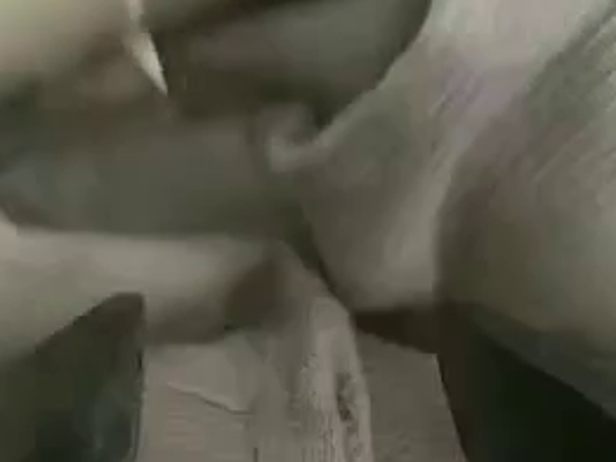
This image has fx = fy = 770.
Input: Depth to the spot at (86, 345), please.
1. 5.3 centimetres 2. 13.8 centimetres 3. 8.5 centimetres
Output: 3. 8.5 centimetres
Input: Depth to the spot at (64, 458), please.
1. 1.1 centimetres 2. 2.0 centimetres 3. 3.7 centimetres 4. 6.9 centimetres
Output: 4. 6.9 centimetres
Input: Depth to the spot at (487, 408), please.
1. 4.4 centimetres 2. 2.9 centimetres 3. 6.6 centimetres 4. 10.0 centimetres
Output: 4. 10.0 centimetres
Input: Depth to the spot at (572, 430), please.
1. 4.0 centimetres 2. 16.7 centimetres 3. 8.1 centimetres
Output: 3. 8.1 centimetres
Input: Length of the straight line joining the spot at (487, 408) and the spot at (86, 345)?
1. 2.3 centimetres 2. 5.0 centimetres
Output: 2. 5.0 centimetres
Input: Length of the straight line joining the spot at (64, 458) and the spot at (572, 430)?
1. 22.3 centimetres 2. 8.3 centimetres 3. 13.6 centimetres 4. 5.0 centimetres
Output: 4. 5.0 centimetres
